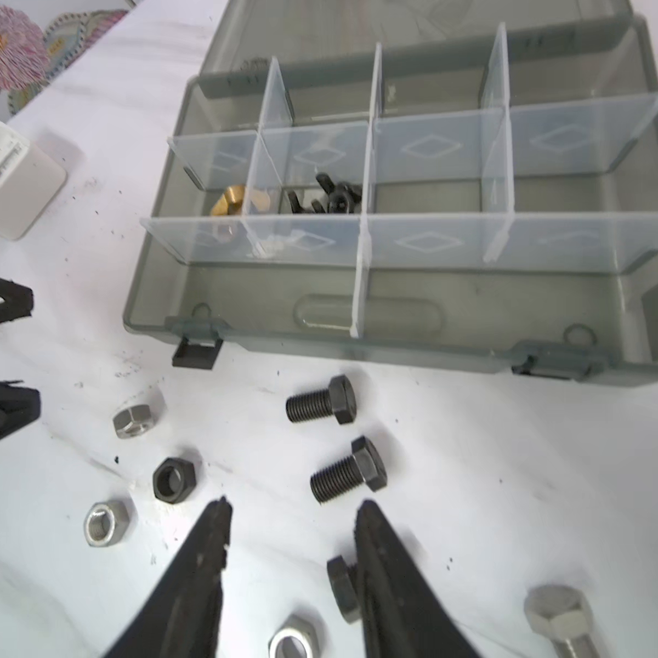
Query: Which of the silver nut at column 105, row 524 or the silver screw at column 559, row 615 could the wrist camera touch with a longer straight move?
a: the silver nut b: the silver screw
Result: a
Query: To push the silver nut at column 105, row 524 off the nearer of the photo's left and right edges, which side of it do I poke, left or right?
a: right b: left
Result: a
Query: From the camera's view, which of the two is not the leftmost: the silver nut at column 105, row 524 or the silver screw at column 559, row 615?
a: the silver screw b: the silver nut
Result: a
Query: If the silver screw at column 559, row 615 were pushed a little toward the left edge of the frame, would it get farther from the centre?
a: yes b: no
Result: b
